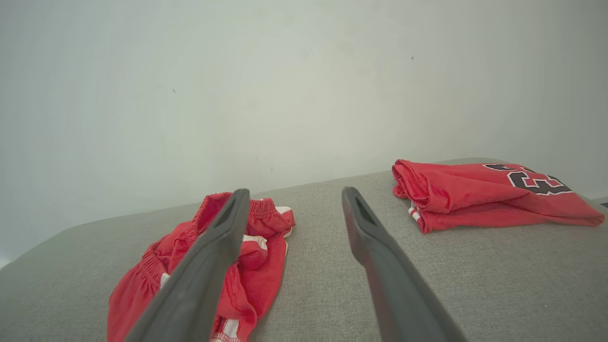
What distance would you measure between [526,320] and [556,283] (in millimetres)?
55

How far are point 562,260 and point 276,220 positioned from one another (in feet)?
0.970

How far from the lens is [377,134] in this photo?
23.37 inches

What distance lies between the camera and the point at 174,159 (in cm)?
64.3

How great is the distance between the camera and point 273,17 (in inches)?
19.83

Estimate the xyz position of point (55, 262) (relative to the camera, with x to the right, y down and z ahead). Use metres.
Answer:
(-0.439, 0.134, 0.387)

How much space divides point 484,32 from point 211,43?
24.24 inches

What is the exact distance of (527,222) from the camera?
0.257m

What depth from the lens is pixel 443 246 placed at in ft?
0.833

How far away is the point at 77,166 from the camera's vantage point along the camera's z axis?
0.667 m

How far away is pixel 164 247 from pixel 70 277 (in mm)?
249

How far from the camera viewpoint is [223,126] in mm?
602

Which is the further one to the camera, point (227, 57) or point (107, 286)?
point (227, 57)

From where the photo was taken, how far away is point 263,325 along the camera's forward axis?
0.214 m

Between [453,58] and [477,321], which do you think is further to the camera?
[453,58]

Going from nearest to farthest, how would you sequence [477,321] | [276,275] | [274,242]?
[477,321], [276,275], [274,242]

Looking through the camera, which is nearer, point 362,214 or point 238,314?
point 362,214

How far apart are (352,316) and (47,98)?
90.7 cm

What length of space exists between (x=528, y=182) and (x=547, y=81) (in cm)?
45.0

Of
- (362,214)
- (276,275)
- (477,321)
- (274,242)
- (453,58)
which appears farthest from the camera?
(453,58)

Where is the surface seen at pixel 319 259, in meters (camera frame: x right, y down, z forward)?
(0.018, 0.083, 0.270)

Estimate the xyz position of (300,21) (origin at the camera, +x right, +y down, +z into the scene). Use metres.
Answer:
(-0.007, -0.365, 0.505)

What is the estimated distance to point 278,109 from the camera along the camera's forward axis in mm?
579
